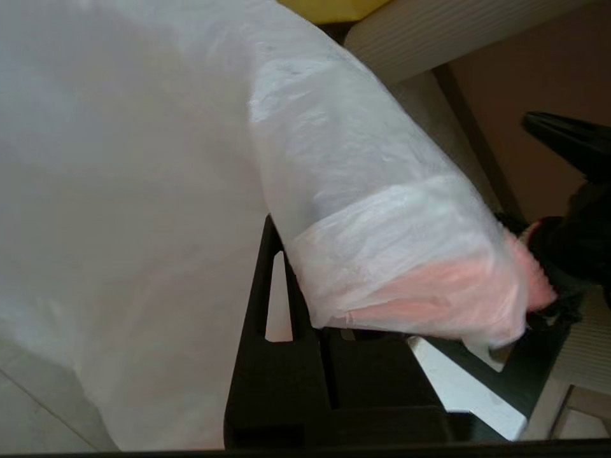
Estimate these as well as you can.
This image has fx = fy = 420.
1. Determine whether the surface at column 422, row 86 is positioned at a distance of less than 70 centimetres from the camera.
no
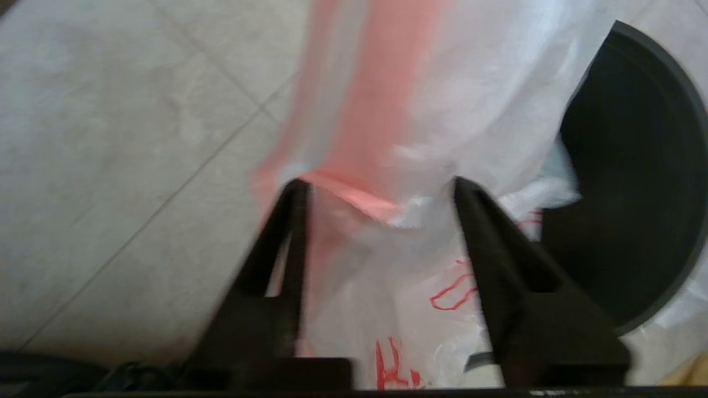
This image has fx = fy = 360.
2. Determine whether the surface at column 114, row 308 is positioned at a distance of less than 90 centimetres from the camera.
yes
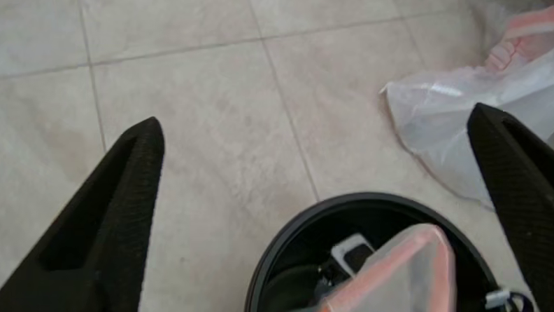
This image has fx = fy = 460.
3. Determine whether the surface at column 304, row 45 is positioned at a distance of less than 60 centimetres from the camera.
no
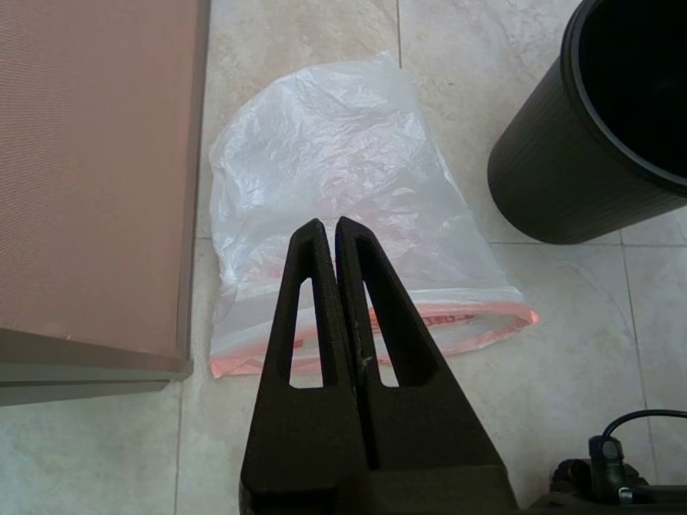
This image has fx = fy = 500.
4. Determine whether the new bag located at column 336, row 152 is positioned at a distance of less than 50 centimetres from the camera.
no
